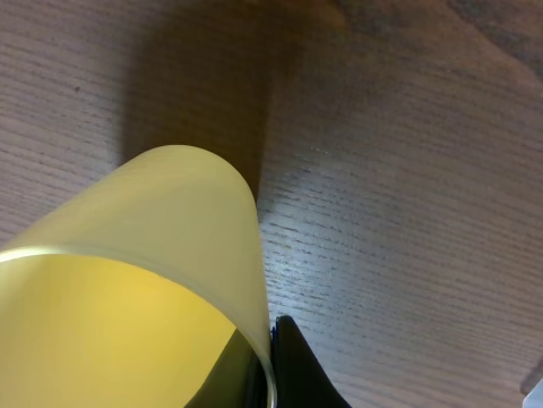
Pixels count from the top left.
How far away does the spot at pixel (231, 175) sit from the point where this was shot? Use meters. 0.134 m
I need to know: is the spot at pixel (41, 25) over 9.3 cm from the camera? yes
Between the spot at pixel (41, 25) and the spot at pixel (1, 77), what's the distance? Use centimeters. 2.6 cm
